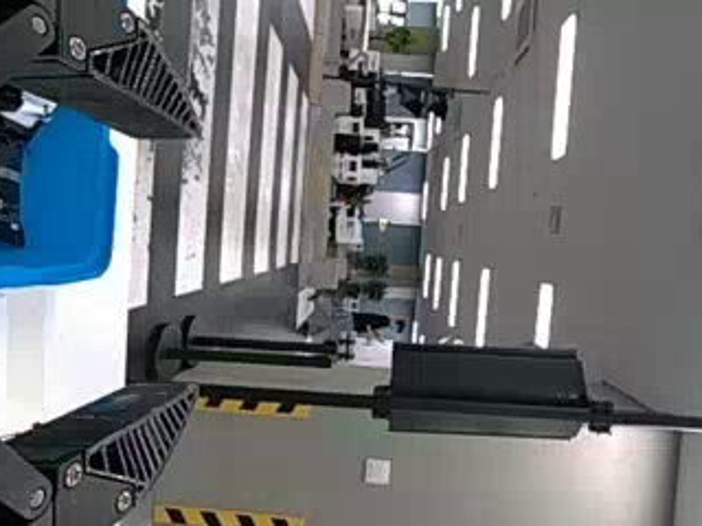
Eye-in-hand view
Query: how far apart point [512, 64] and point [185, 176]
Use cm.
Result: 491cm
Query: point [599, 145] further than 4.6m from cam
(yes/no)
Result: No
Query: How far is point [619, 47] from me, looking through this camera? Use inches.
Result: 128in
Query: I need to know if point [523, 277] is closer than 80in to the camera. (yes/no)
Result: No
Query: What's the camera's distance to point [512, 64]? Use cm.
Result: 593cm
